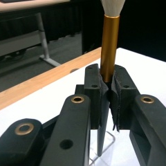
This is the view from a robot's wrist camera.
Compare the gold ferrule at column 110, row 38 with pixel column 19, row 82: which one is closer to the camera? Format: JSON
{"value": "gold ferrule at column 110, row 38"}
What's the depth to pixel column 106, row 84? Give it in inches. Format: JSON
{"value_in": 4.3}
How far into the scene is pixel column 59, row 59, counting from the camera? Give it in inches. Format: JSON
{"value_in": 79.4}
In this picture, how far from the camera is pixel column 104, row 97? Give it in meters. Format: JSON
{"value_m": 0.098}
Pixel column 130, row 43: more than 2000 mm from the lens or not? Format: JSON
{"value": false}
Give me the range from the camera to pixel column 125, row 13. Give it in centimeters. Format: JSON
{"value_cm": 121.5}
